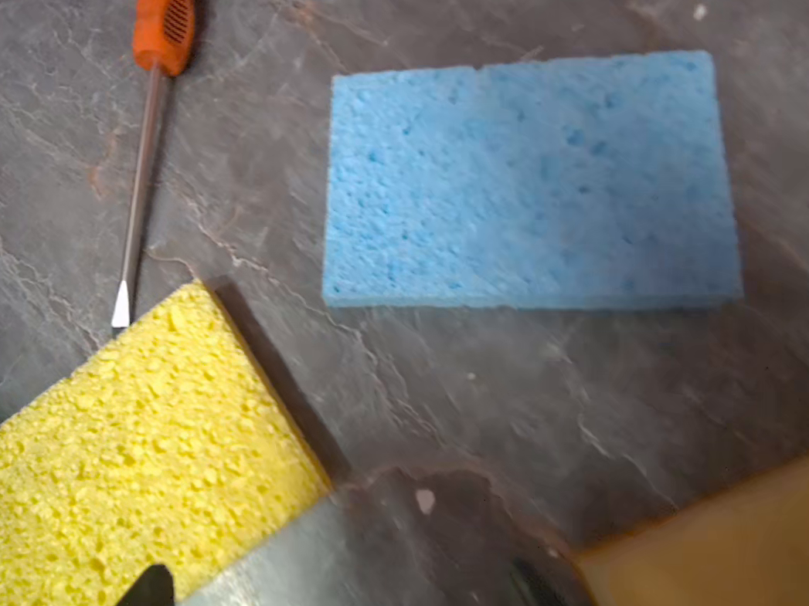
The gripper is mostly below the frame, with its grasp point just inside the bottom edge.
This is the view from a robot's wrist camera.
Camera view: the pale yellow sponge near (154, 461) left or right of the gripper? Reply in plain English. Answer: Left, as far as I can tell.
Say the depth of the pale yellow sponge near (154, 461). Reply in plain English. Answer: About 0.159 metres from the camera.
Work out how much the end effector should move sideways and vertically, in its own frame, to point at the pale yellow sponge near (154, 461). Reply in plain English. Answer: You'd move 0.051 metres left and 0.026 metres down.
